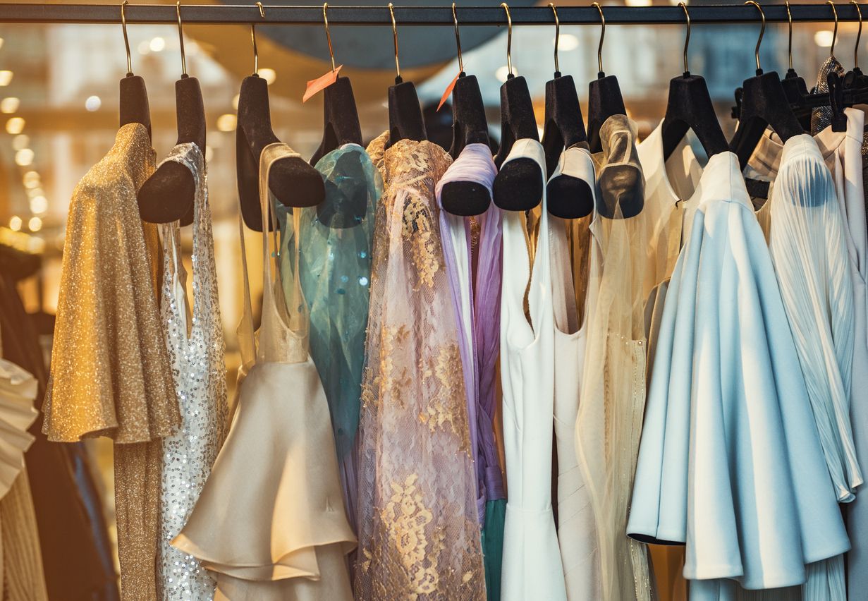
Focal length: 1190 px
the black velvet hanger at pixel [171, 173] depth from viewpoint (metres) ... 1.3
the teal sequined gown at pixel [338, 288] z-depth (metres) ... 1.4
